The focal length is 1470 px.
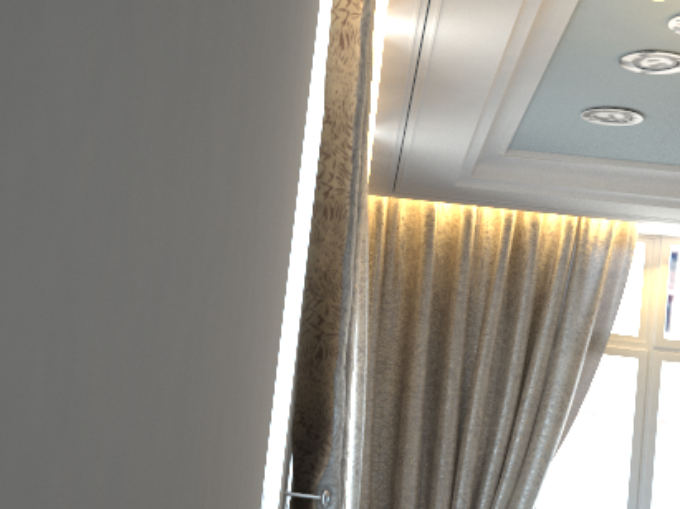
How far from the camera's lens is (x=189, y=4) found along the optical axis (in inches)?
63.9

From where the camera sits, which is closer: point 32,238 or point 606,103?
point 32,238

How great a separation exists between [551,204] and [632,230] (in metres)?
0.89

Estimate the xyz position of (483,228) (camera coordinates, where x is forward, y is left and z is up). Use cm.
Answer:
(1274, -122, 22)

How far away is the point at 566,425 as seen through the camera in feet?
40.7

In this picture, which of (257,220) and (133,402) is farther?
(257,220)

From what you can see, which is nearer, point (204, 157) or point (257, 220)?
point (204, 157)

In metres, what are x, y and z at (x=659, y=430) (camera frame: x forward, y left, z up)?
(19.09, -4.03, -2.24)

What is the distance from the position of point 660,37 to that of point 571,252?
3998 mm

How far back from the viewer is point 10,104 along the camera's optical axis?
871mm

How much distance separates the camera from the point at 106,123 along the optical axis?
3.93 feet

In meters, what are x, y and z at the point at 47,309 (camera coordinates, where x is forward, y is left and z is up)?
(1.04, 0.21, -0.04)

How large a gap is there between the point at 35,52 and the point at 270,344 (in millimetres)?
3126

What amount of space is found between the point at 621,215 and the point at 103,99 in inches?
451

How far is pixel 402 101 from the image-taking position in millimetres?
9620

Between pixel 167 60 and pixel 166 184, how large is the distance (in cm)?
15

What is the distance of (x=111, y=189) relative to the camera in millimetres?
1253

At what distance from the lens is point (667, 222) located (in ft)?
40.6

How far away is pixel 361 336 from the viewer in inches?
424

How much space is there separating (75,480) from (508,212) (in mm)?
11506

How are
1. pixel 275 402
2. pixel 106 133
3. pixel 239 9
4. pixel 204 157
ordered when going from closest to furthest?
pixel 106 133 → pixel 204 157 → pixel 239 9 → pixel 275 402

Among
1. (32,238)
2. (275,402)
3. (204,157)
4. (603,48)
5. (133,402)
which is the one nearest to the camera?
(32,238)

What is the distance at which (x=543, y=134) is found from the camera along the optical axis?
11.1 meters
